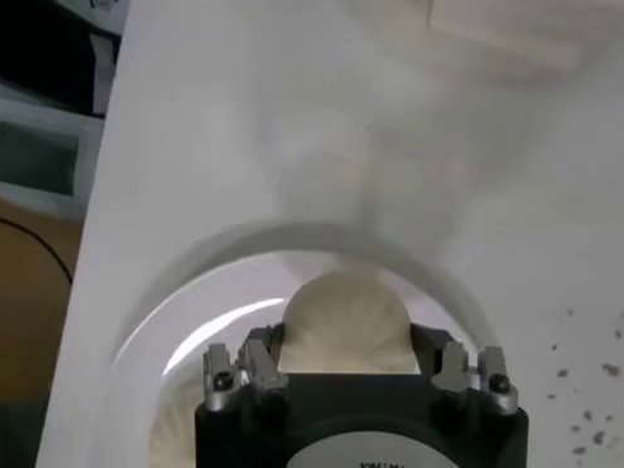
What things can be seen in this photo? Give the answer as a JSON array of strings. ["black gripper with metal fingers", "round white plate or dish", "pale rounded bun-like objects", "white table", "dark specks on the table", "blurry pale object at the top right", "dark cable", "brown floor"]
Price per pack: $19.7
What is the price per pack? The price per pack is $19.7.
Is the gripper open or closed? Open, around a pale bun-like object
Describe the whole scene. A black gripper with metal fingers is over a round white dish on a white table, with a pale, pleated bun-like object between its fingers. Another pale piece sits on the dish to the left, and dark specks are scattered on the table to the right. Beyond the table's left edge are a brown floor, a dark cable and some blurry items.
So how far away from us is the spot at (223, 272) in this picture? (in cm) 31.1 cm.
